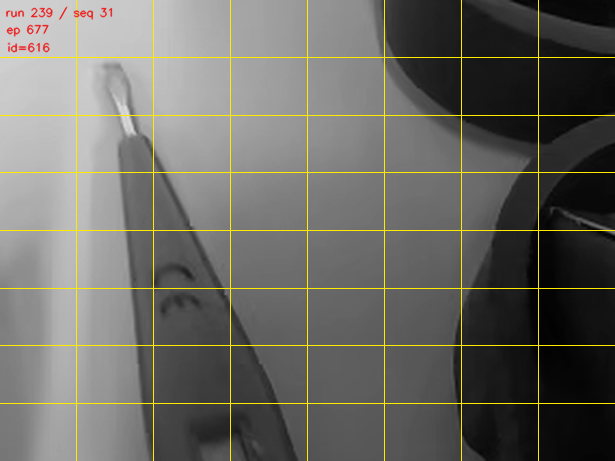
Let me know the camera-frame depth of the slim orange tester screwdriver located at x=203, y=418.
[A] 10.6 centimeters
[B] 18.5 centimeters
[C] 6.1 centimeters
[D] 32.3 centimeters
[A]
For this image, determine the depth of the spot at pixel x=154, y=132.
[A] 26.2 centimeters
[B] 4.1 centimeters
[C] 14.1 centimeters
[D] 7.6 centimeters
[C]
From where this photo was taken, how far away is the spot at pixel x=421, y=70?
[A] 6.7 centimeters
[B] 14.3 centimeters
[B]
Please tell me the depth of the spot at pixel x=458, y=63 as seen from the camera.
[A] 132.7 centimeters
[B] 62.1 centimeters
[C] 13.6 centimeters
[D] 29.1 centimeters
[C]
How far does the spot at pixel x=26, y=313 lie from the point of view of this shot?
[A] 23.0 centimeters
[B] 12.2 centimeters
[B]
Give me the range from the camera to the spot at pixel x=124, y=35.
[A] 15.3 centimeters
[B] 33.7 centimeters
[A]
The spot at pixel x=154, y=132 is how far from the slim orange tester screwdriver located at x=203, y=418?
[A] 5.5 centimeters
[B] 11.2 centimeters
[A]
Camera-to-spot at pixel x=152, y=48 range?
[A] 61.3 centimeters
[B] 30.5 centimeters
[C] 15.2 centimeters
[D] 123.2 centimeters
[C]
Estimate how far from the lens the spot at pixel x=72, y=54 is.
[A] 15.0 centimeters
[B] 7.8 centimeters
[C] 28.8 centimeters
[A]
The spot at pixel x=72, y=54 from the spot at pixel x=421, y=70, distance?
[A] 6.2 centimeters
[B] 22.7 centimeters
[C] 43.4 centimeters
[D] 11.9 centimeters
[A]
